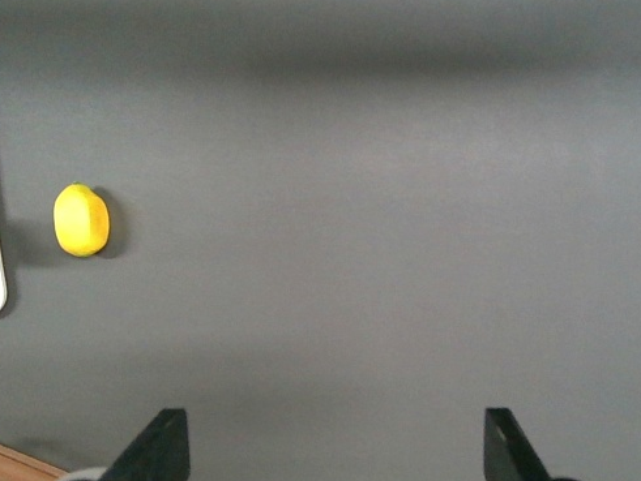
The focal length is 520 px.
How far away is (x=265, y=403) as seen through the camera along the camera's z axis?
621mm

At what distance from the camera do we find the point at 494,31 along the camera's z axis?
54.8 centimetres

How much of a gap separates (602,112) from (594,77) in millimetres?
39

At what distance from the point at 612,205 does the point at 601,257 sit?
0.198 feet

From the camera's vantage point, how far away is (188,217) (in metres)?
0.600

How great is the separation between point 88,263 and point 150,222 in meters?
0.088

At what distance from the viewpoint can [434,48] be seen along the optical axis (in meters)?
0.556

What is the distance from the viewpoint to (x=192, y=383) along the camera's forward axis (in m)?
0.624

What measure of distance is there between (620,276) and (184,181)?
0.507 metres

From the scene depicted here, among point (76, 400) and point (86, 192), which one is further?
point (76, 400)

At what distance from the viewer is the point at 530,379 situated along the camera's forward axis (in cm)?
59.3

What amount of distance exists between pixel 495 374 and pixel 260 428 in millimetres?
285

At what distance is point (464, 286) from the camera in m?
0.585

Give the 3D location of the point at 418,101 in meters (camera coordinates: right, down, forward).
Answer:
(0.108, -0.154, 0.564)

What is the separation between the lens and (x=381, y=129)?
57.1 cm

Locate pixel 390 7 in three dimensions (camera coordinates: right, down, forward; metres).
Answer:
(0.076, -0.252, 0.554)

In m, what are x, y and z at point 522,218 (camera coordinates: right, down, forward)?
(0.229, -0.025, 0.569)

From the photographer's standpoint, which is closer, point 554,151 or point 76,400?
point 554,151

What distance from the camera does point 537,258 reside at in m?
0.574

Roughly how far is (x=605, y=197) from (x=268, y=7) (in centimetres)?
42.6
